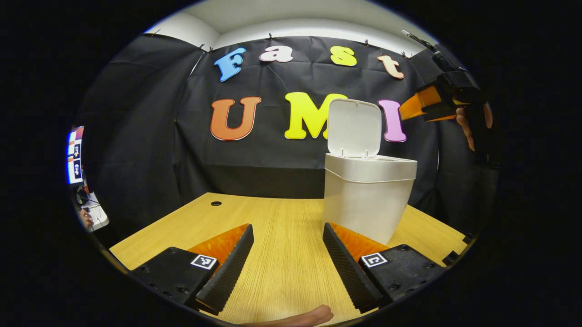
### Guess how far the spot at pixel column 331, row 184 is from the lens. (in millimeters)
approx. 336 millimeters

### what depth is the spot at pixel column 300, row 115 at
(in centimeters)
approx. 72.2 centimeters

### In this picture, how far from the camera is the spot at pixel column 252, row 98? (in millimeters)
approx. 703 millimeters

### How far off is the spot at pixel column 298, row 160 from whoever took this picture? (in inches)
approx. 29.0 inches

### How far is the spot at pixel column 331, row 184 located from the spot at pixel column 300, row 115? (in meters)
approx. 0.530 meters

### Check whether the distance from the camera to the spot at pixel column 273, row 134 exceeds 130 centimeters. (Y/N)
N

